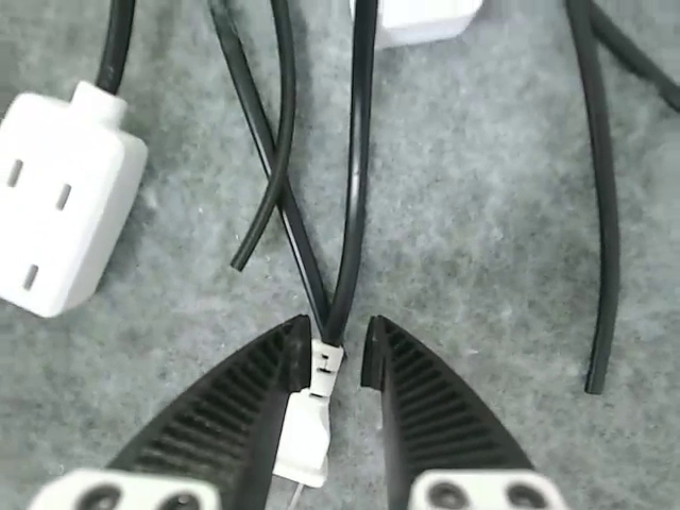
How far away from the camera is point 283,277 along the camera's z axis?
147mm

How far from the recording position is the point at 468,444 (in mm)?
86

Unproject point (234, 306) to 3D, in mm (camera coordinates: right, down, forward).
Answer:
(-31, 17, 148)

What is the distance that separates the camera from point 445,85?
13.4 cm

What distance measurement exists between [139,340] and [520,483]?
0.115 metres

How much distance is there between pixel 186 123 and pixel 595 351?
137 mm

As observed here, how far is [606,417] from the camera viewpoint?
0.474ft

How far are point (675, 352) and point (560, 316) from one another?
36 millimetres

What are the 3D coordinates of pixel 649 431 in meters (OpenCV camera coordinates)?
(0.095, 0.055, 0.145)

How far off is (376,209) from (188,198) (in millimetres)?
57

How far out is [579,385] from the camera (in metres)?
0.144

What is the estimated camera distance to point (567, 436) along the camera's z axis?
0.145m

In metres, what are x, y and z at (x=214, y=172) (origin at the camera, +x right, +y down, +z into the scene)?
(-0.036, -0.023, 0.144)

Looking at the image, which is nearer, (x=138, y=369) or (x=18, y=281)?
(x=18, y=281)

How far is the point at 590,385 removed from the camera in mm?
143

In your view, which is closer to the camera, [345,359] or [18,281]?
[18,281]

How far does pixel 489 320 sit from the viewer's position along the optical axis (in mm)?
143

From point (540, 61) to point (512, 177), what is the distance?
0.032 metres

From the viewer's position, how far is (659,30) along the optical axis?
0.130 m
